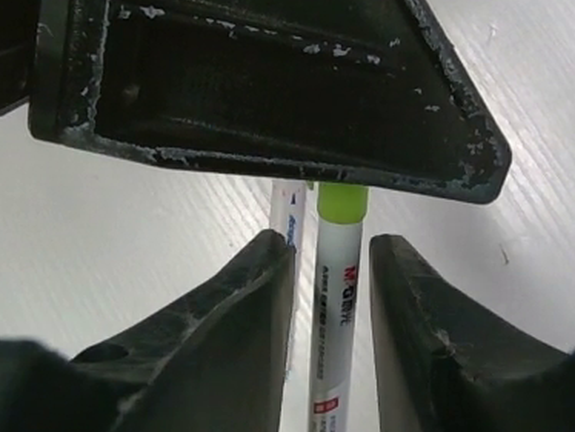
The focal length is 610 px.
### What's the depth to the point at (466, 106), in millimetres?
approximately 110 millimetres

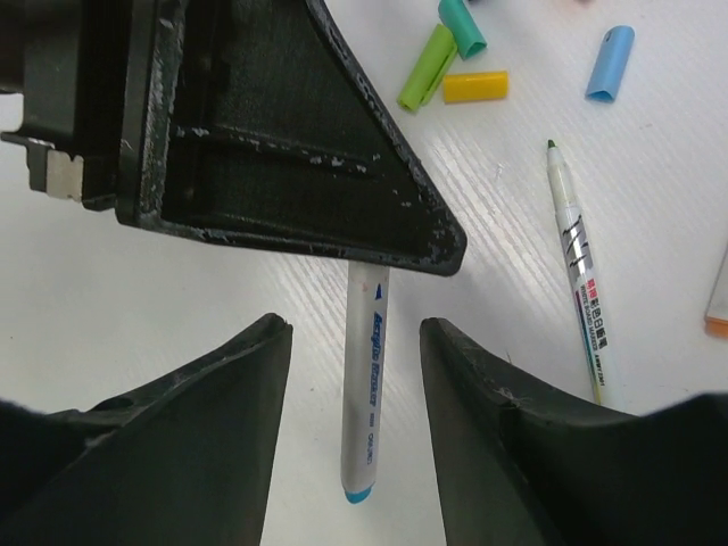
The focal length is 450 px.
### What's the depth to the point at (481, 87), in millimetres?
approximately 210 millimetres

